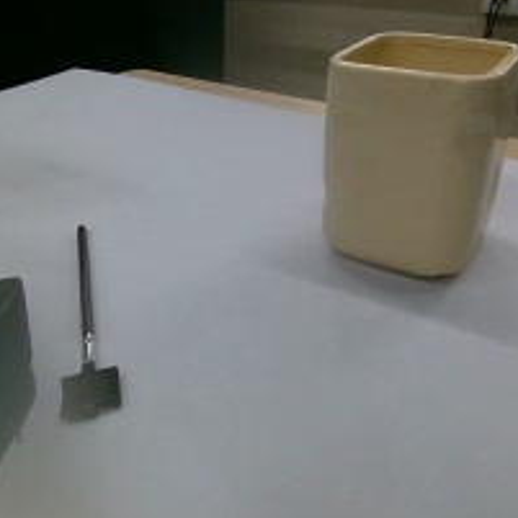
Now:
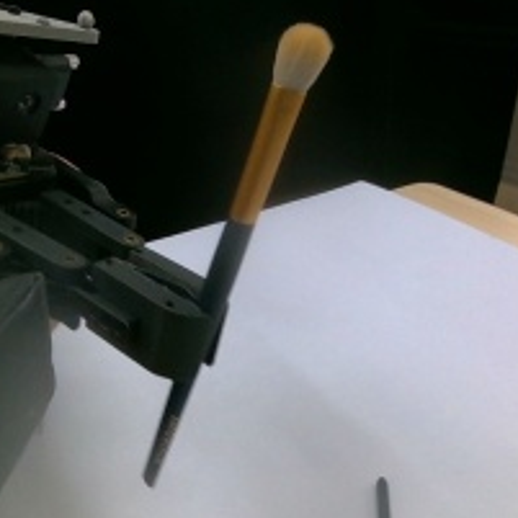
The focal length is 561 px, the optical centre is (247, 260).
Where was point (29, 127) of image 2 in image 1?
moved
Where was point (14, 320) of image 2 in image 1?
on the gripper
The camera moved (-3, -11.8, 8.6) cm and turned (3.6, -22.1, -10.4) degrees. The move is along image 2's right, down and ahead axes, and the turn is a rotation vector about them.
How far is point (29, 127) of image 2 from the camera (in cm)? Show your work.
Same point in image 1: it moved, so can't triangulate
Estimated depth ≈ 20.1 cm
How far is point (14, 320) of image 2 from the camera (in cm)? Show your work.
Same point in image 1: it moves with the camera, so can't triangulate
Estimated depth ≈ 7.7 cm
